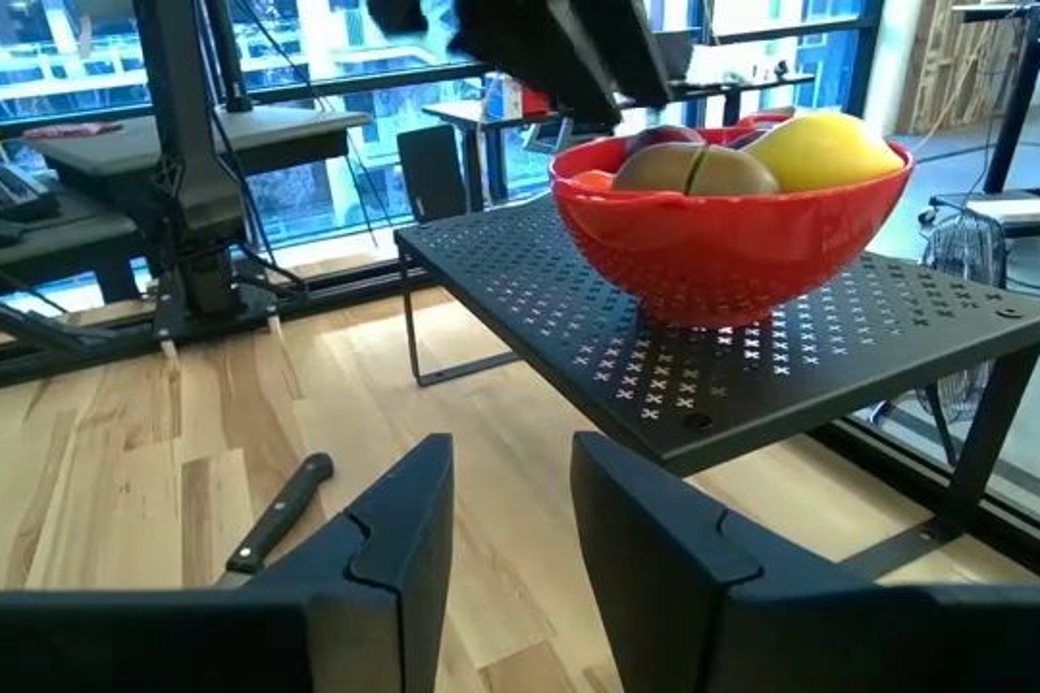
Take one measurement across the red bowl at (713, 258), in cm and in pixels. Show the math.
Physical size ≈ 11.7 cm
Edges: (571, 231), (871, 237)
Size in the image = √((871 − 571)² + (237 − 231)²) = 300 px
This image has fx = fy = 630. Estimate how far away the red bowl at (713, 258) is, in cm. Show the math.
Distance from the camera = focal length × physical size / size in the image = 630 × 11.7 / 300 = 24.6 cm
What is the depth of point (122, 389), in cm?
57.3
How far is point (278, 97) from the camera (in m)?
3.360
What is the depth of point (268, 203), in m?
3.404
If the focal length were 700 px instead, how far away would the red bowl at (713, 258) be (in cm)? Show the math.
Distance from the camera = focal length × physical size / size in the image = 700 × 11.7 / 300 = 27.3 cm
